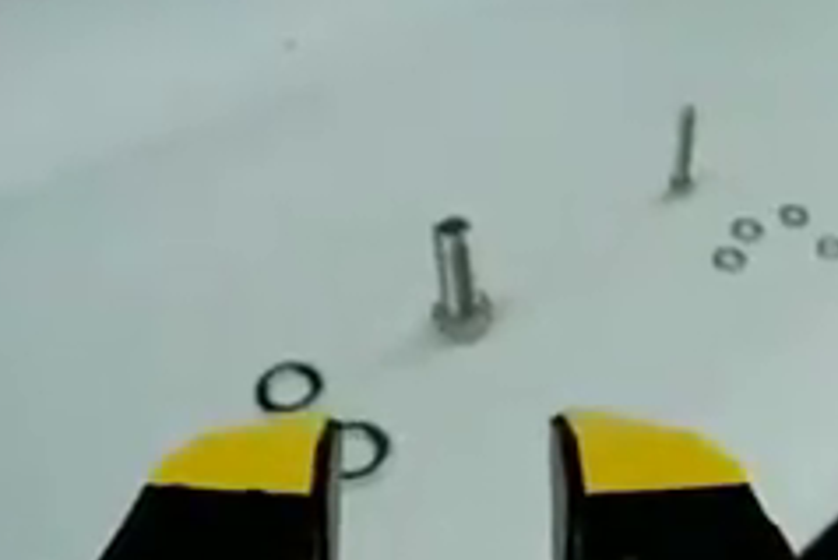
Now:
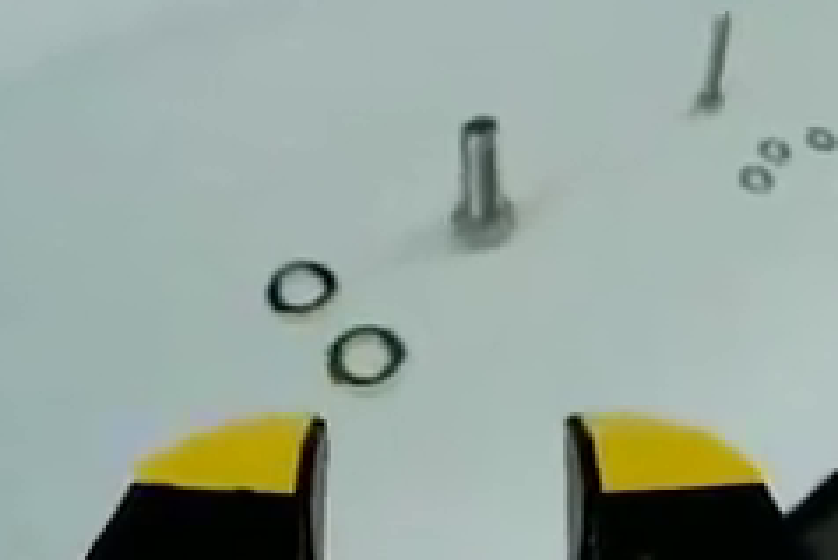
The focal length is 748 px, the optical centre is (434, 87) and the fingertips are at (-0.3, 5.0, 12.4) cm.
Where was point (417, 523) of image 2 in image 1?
out of view
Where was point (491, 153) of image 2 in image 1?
[464, 251]
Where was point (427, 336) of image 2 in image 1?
[412, 430]
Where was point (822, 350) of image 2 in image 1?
[800, 421]
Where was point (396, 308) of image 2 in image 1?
[381, 404]
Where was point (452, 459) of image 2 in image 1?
[440, 545]
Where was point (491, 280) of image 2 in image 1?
[472, 372]
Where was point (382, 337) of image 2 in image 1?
[368, 432]
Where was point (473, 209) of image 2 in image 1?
[451, 305]
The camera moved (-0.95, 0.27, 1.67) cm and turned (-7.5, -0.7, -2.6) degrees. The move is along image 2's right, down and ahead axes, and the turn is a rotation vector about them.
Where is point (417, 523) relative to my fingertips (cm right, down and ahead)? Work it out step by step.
Match in image 1: out of view, so can't triangulate
Depth ≈ 25.8 cm
Right of the camera ≈ -0.7 cm
Down from the camera ≈ 17.1 cm
From the fingertips = (right, down, depth) − fingertips = (-0.7, 17.1, 25.8) − (-0.3, 5.0, 12.4) = (-0.4, 12.1, 13.4) cm
Between the fingers? no
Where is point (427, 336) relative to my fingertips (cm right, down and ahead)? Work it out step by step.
Match in image 1: (412, 430)
Lens distortion: too large to triangulate
Depth ≈ 33.1 cm
Right of the camera ≈ -0.3 cm
Down from the camera ≈ 11.5 cm
From the fingertips = (right, down, depth) − fingertips = (-0.3, 11.5, 33.1) − (-0.3, 5.0, 12.4) = (0.0, 6.5, 20.7) cm
Between the fingers? no
